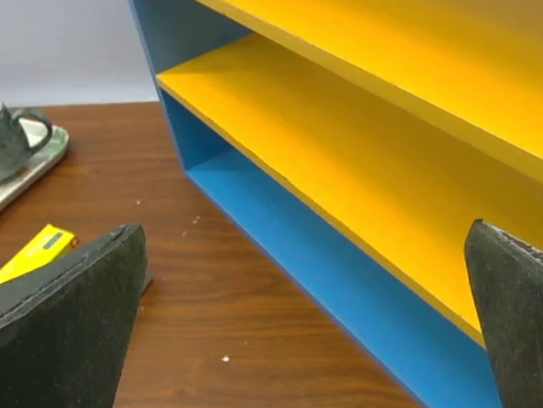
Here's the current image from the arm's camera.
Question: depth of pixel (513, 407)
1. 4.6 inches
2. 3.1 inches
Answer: 1.

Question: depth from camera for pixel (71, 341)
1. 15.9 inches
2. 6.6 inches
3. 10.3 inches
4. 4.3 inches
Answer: 4.

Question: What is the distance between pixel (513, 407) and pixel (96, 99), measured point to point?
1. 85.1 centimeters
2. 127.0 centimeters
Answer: 1.

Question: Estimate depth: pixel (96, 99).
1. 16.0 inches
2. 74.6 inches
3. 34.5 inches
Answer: 3.

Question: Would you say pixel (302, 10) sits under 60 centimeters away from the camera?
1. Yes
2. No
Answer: 1.

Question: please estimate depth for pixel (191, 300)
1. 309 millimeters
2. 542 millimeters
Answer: 2.

